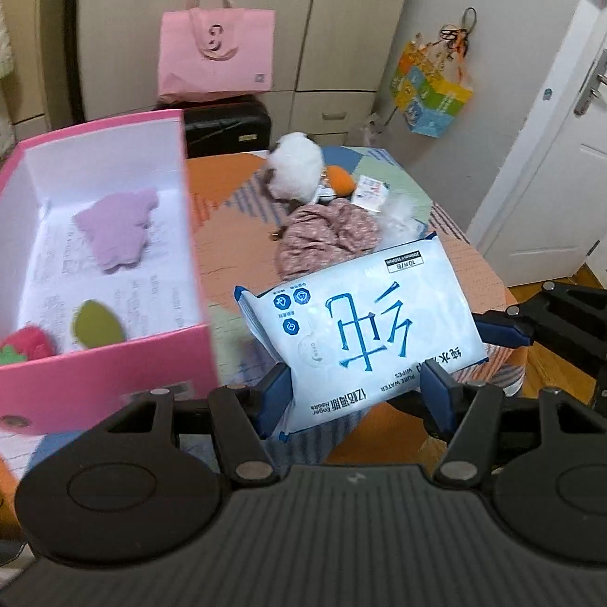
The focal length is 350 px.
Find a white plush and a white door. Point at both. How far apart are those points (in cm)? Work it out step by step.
White plush: at (297, 164), depth ≈ 37.2 cm
White door: at (584, 140), depth ≈ 80.8 cm
Offset in the image plane ≈ 81.3 cm
Depth offset = 80.8 - 37.2 = 43.6 cm
Straight-line distance = √(offset in the image plane² + depth offset²) = √(81.3² + 43.6²) = 92.3 cm
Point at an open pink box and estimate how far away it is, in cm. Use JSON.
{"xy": [94, 364], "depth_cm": 13.5}
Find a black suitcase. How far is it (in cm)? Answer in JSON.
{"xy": [229, 126], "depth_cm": 80.4}
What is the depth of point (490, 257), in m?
1.15
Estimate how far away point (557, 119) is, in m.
0.72
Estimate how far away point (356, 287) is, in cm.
16.8
